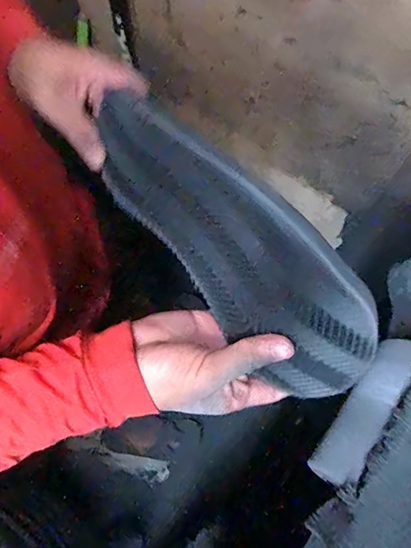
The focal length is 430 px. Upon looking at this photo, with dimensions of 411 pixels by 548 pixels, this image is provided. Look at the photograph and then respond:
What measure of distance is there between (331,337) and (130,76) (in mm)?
237

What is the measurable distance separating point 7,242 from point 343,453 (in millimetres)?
267

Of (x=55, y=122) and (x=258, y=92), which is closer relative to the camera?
(x=55, y=122)

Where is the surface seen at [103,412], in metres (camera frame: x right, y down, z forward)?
(-0.069, 0.095, 0.293)

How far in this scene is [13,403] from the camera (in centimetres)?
28.9

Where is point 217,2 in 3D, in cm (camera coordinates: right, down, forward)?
(2.1, -46.6, 73.9)

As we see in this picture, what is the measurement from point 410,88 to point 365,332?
1.777 feet

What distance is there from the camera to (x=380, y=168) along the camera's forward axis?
802 mm

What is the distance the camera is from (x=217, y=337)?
33.8 cm

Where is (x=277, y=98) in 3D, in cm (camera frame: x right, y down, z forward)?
(14.0, -33.9, 83.2)

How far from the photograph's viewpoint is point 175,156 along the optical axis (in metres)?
0.303

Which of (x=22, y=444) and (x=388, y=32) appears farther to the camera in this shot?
(x=388, y=32)

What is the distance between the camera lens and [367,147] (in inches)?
31.02

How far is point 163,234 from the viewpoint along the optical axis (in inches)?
13.51

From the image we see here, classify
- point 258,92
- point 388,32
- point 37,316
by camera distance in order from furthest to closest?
point 258,92 > point 388,32 > point 37,316

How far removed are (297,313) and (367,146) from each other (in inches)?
24.23

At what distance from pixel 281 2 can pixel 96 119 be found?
1.636 ft

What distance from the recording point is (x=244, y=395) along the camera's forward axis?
0.324m

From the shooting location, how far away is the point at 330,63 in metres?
0.711

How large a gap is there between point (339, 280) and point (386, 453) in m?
0.099

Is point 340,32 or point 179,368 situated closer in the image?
point 179,368

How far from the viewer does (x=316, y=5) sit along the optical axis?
64.4 centimetres

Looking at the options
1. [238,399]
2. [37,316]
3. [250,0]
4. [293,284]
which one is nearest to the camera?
[293,284]
